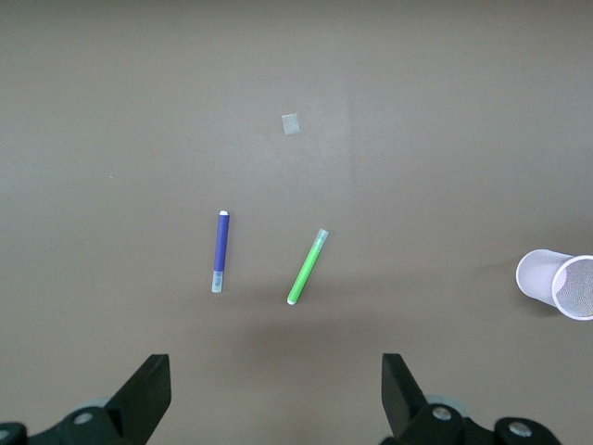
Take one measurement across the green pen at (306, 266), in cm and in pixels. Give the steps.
True size ≈ 13.3 cm
Edges: (289, 304), (324, 230)
Apparent size = √((324 − 289)² + (304 − 230)²) = 82 px
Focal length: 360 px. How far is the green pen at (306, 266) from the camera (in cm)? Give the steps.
Depth = focal length × true size / apparent size = 360 × 13.3 / 82 = 58.4 cm
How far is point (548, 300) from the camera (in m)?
0.515
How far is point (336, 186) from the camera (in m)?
0.574
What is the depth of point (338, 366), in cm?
59.4
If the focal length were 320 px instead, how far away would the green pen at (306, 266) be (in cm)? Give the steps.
Depth = focal length × true size / apparent size = 320 × 13.3 / 82 = 51.9 cm
